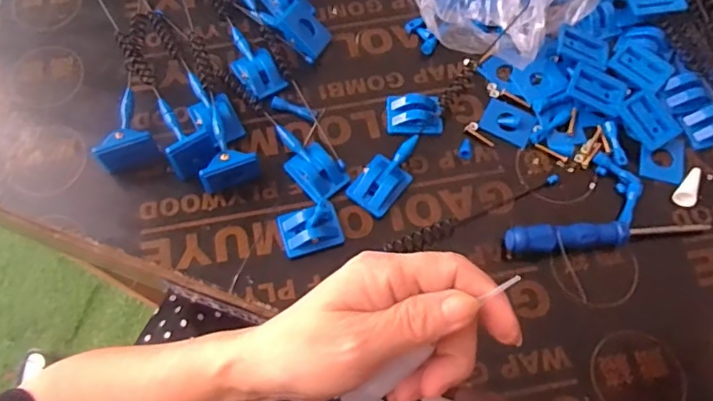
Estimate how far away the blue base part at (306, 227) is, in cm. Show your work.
Opposite edges: (280, 240), (339, 221)
Real size: about 4.6 cm
Apparent size = sqrt((339 - 280)^2 + (240 - 221)^2) = 62 px
Focal length: about 530 px
Depth = focal length * real size / apparent size = 530 * 4.6 / 62 = 39.3 cm
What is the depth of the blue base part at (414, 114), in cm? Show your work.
Opposite edges: (385, 113), (441, 113)
Real size: about 4.5 cm
Apparent size = 441 - 385 = 56 px
Depth = focal length * real size / apparent size = 530 * 4.5 / 56 = 42.6 cm
